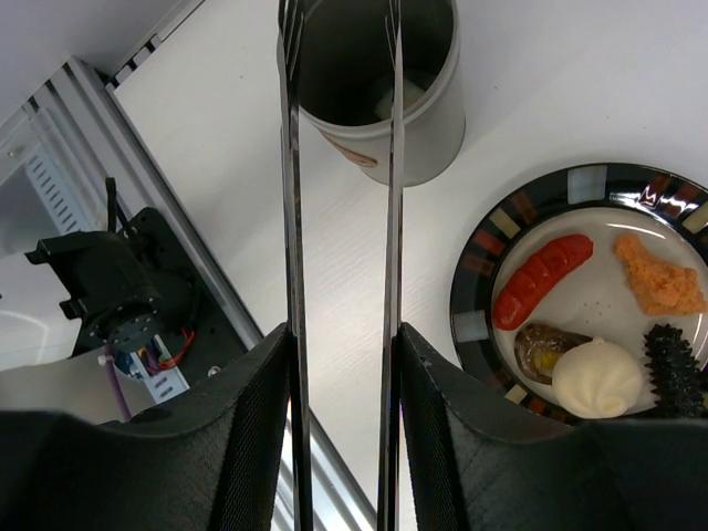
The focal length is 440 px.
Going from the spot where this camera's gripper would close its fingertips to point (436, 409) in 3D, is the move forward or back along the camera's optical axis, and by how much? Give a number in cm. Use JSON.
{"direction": "back", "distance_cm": 6.9}

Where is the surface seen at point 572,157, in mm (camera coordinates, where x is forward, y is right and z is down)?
(351, 178, -91)

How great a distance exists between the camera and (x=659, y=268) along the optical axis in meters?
0.302

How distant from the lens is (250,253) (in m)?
0.426

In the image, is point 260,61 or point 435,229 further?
point 260,61

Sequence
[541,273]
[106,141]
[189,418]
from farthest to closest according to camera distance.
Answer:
1. [106,141]
2. [541,273]
3. [189,418]

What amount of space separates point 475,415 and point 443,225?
314 millimetres

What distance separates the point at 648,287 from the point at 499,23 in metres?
0.247

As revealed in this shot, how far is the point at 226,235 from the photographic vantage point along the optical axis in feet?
1.423

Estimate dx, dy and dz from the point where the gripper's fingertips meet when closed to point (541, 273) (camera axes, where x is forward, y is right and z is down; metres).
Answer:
(0.175, 0.144, -0.017)

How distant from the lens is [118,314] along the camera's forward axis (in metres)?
0.312

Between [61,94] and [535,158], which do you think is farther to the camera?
[61,94]

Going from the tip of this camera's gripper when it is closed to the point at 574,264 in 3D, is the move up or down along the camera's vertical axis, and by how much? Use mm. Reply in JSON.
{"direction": "up", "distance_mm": 23}

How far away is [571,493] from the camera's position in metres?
0.037

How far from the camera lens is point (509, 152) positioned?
1.194ft

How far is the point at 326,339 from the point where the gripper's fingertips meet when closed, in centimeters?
25.9

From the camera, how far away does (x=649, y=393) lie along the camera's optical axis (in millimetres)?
321

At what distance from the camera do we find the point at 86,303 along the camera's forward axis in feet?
0.949

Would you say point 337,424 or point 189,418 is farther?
point 337,424

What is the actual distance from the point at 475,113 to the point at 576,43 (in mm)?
96

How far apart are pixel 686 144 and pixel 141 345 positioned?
1.521 feet

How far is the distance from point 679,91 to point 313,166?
0.996 feet

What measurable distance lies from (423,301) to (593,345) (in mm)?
135

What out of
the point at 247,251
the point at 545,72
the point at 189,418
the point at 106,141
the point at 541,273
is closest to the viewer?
the point at 189,418

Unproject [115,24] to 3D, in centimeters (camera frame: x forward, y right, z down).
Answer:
(47.6, -26.5, -27.2)

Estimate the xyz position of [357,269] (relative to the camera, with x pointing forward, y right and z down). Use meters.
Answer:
(0.396, 0.004, 0.000)

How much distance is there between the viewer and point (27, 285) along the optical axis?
0.280 m
